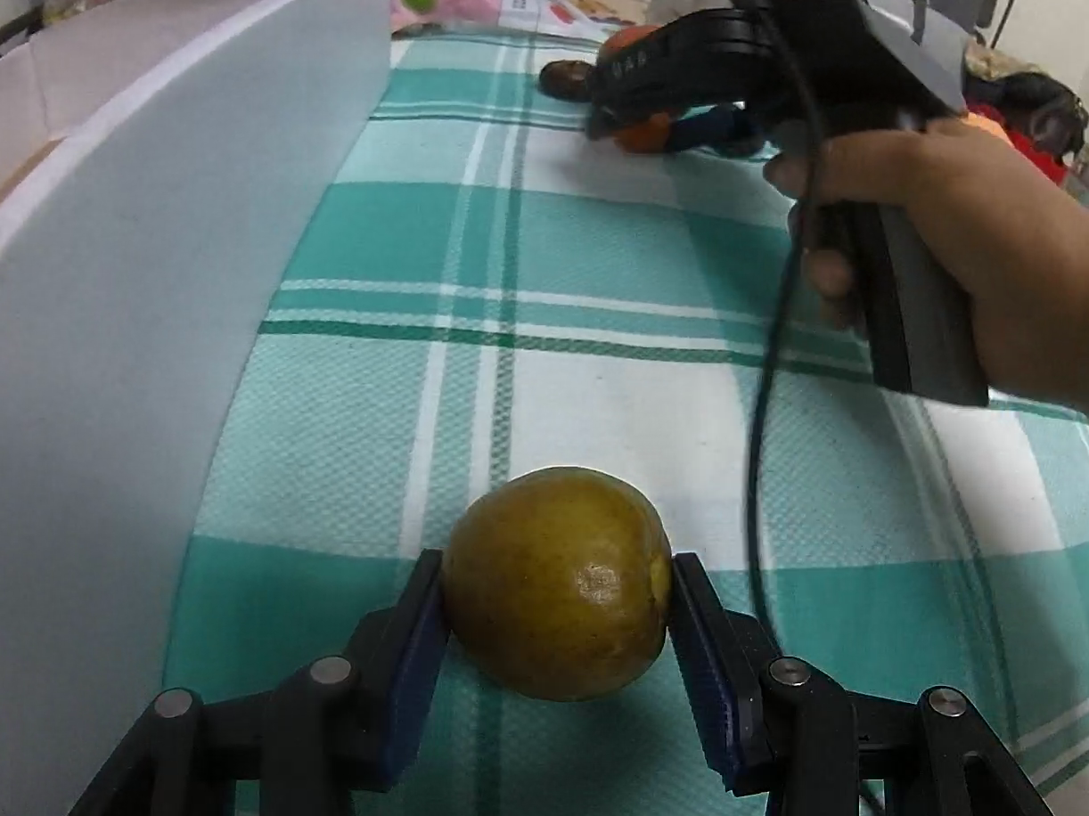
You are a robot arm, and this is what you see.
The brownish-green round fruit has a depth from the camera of 8.9 cm.
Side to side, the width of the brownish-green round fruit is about 4.2 cm.
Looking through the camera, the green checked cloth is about 19.5 cm away.
